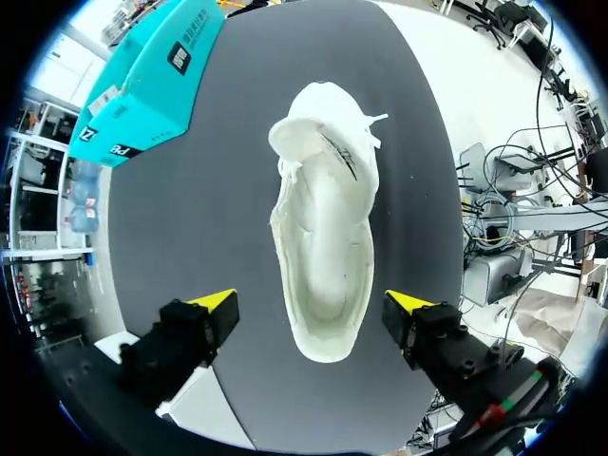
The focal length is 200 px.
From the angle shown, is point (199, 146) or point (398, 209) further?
point (199, 146)

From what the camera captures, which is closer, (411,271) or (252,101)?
(411,271)

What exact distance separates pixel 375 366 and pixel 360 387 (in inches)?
2.00

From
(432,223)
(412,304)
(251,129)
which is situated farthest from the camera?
(251,129)

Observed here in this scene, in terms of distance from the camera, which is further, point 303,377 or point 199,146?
point 199,146

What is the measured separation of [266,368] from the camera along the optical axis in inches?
9.70

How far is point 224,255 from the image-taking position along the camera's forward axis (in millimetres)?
256

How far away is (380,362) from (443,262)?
169 millimetres

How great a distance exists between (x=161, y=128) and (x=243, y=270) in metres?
0.266

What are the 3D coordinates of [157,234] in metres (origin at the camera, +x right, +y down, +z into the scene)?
(-0.261, 0.019, 0.273)

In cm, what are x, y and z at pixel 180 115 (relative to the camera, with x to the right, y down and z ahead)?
(-20.9, -17.5, 24.1)

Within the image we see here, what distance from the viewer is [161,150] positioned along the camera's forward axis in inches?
10.89

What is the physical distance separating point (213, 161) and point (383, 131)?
244 mm

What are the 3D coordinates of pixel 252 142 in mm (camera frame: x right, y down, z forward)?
(-78, -111, 255)

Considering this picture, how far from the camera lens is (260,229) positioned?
9.86 inches

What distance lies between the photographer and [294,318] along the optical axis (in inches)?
5.86

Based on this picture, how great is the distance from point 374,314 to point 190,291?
0.274m

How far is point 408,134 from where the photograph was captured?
0.232 m

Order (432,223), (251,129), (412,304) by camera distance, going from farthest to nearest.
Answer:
(251,129)
(432,223)
(412,304)

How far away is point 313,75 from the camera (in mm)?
247

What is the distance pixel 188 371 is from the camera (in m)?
0.044

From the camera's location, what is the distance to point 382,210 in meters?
0.234

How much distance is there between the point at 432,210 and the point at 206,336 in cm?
26.9
